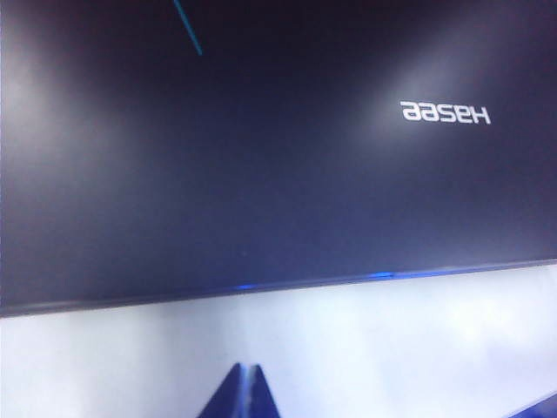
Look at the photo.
Is point <291, 185> at less than 30 centimetres from the camera? Answer yes or no.

Yes

If I'm looking through this camera, how far away is point <317, 113> in centimetres?

17.1 centimetres

What's the straight distance from point <35, 29> over to point <403, 179> in centimetres?

15.6 centimetres

Please tell me the depth of point <35, 29> as seen from the camera. Report lengths in centimetres.

14.7 centimetres

Depth of point <252, 83> from the viewer in centimetres?

16.6 centimetres

What's nearer the camera in this picture, point <143, 164> or point <482, 16>?

Point <143, 164>

